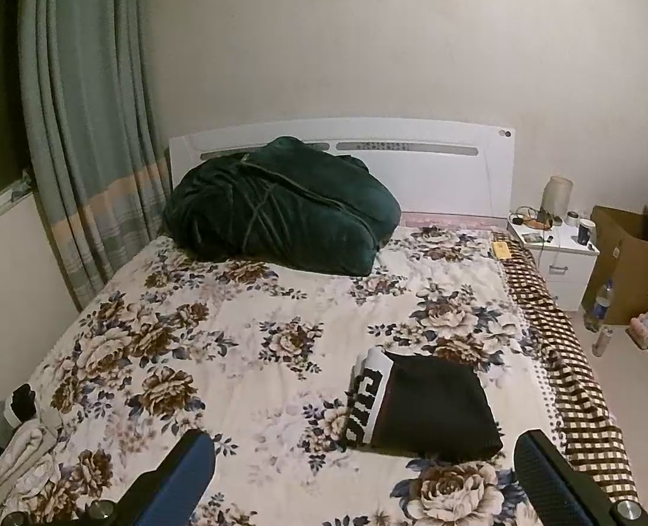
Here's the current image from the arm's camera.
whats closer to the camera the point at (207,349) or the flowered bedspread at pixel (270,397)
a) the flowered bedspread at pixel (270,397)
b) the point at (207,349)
a
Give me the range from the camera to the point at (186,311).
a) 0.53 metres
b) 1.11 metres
b
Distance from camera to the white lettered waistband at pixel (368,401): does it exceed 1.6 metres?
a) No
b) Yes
a
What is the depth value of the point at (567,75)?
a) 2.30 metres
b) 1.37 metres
b
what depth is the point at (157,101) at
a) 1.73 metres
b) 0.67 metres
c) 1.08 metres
a
